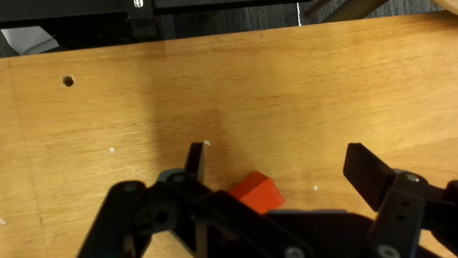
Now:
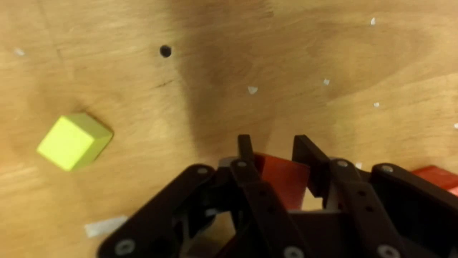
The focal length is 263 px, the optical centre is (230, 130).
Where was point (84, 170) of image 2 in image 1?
out of view
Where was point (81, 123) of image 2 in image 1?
out of view
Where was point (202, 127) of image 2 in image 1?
out of view
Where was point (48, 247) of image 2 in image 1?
out of view
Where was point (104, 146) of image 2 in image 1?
out of view
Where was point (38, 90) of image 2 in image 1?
out of view
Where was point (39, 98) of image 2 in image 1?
out of view
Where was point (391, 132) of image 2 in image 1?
out of view
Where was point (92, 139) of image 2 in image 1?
out of view
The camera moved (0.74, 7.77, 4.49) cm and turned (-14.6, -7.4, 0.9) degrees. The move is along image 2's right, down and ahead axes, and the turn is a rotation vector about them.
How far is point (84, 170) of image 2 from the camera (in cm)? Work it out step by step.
Match in image 1: out of view, so can't triangulate
Depth ~ 22.7 cm
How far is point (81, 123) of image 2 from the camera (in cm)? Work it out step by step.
Match in image 1: out of view, so can't triangulate
Depth ~ 19.5 cm
